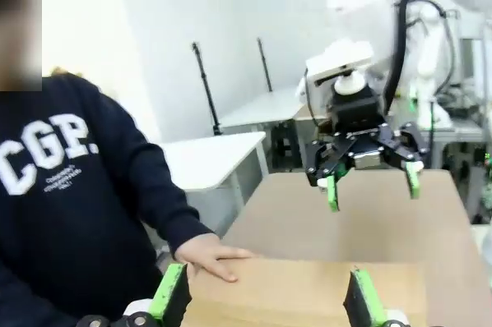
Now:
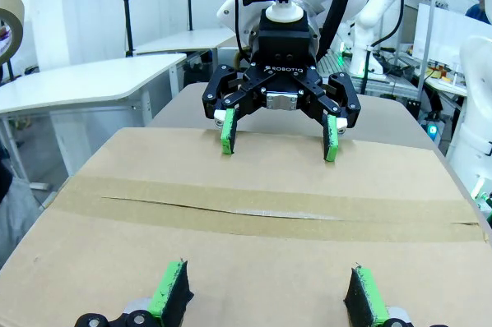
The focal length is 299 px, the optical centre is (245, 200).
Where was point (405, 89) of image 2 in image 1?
[470, 134]
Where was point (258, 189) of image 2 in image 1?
[286, 316]
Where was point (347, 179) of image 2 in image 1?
[340, 307]
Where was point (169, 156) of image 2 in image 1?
[240, 288]
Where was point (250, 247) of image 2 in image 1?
out of view
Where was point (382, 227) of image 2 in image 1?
out of view
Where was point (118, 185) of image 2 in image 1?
[211, 308]
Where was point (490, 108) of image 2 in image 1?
out of view
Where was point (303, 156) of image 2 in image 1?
[320, 287]
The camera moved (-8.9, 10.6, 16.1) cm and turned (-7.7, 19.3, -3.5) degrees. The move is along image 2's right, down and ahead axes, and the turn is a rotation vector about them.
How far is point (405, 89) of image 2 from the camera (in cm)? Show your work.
In image 1: (470, 134)
Lens distortion: too large to triangulate
Depth by eye ≈ 130.2 cm
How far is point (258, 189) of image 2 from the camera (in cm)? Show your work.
In image 1: (286, 316)
Lens distortion: too large to triangulate
Depth by eye ≈ 21.1 cm
